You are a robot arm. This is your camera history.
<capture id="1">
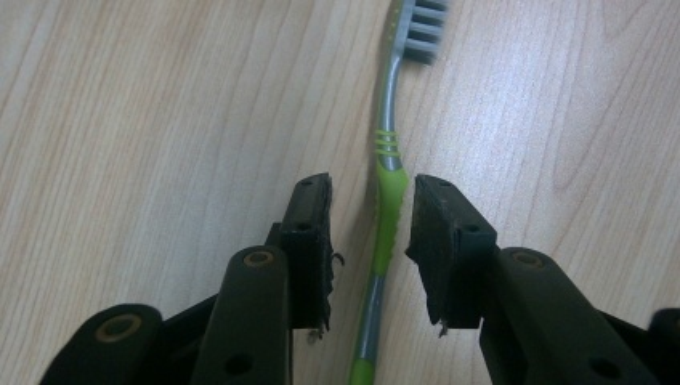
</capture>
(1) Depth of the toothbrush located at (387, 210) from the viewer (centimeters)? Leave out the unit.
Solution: 12.5
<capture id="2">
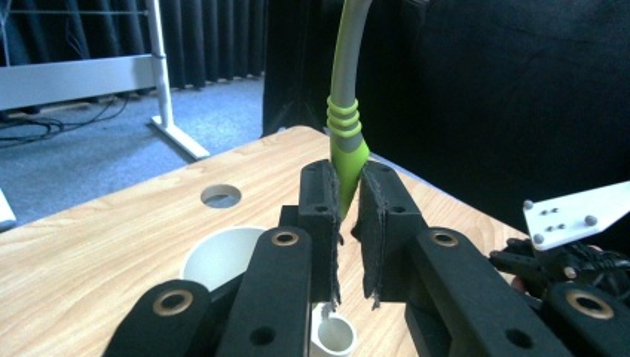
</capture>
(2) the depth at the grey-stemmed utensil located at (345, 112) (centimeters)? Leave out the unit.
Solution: 9.5
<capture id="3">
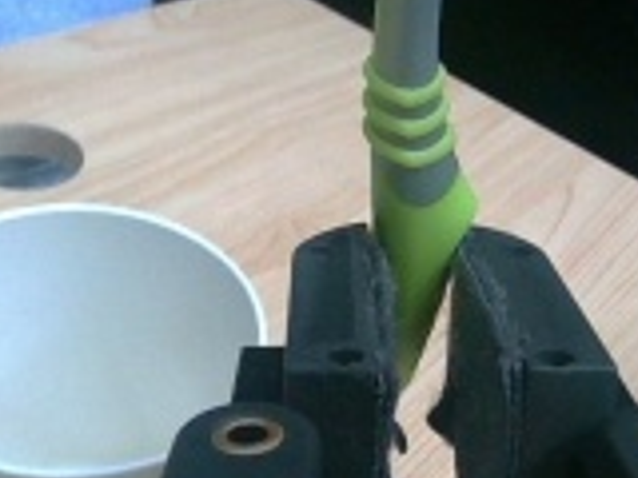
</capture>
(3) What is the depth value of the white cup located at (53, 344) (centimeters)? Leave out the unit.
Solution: 21.1
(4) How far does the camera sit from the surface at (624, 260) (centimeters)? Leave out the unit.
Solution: 40.6
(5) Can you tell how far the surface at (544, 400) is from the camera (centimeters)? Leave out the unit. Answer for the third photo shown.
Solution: 7.7
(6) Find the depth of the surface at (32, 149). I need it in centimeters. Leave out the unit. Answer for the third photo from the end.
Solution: 13.8
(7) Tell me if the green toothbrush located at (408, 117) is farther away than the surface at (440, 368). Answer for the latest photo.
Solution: no
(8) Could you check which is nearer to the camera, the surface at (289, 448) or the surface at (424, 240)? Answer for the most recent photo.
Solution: surface at (289, 448)
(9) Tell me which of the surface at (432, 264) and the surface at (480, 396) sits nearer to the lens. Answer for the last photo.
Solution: surface at (480, 396)
